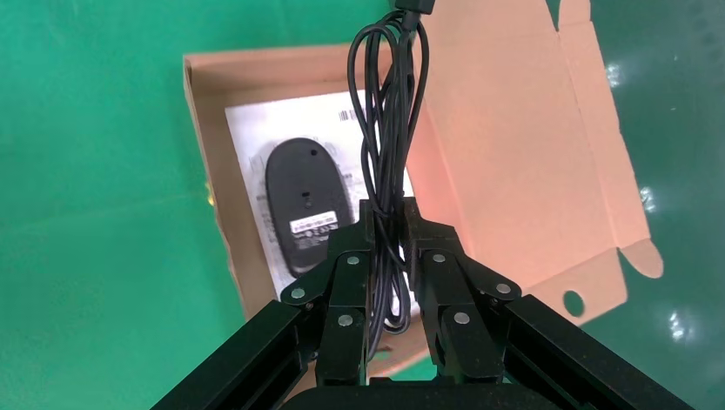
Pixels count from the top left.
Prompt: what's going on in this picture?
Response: a black gripper is holding a bundled black cable over a cardboard box on a green surface, with a dark mouse lying upside down on white paper inside.

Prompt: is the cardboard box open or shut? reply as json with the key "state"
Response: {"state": "open"}

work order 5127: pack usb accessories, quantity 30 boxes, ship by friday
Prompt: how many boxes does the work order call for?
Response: the work order calls for 30 boxes.

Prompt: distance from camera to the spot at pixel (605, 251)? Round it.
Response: 41 centimetres.

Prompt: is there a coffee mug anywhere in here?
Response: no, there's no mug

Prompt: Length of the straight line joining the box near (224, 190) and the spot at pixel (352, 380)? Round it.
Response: 25 centimetres.

